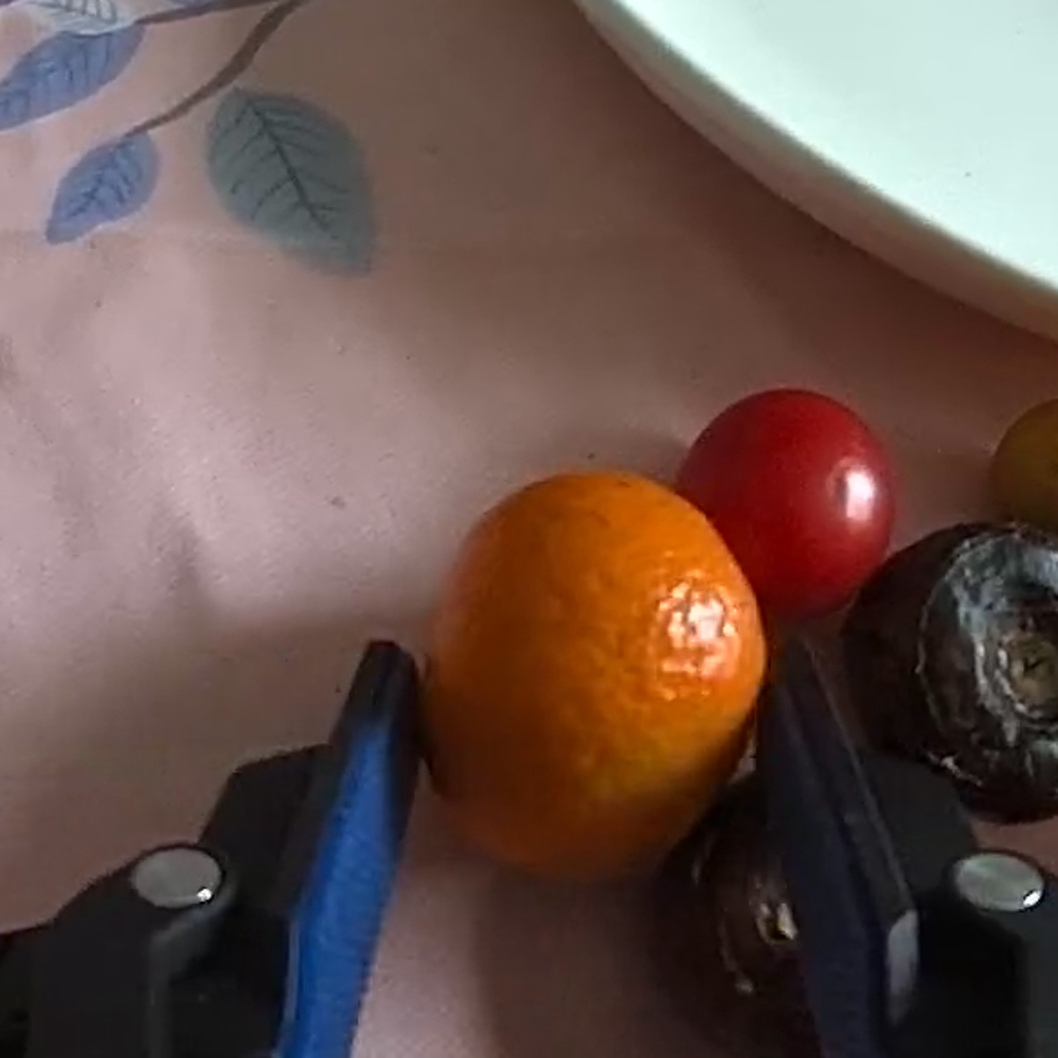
As seen in the frame, should the tangerine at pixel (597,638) be carried up or down to reach the white plate at pixel (949,31)? Answer: up
Which is it for the tangerine to reach the white plate at pixel (949,31): farther from the camera, or closer to it? Answer: farther
What horizontal direction, left or right, takes the white plate at pixel (949,31) to the tangerine in this picture? Answer: left
width of the tangerine more than 2 centimetres? Answer: Yes.
